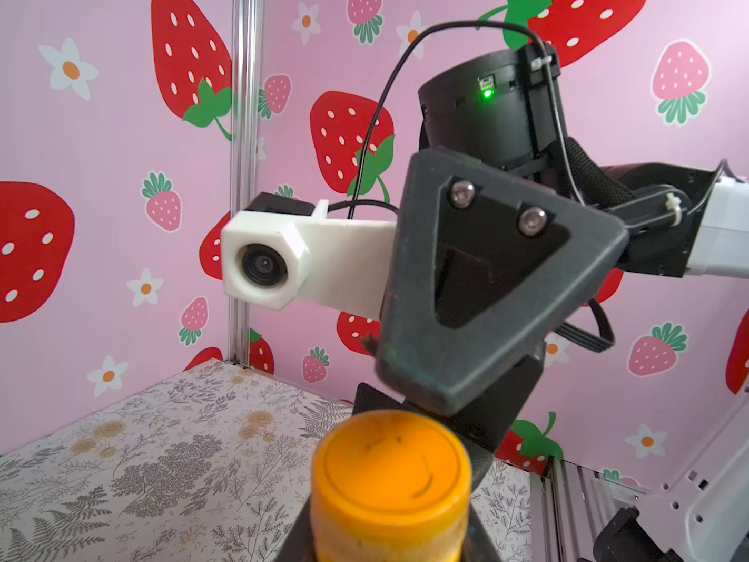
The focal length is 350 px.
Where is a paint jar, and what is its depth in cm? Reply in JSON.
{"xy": [391, 465], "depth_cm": 6.8}
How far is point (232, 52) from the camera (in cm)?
65.3
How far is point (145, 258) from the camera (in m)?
0.597
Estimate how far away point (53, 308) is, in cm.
49.5
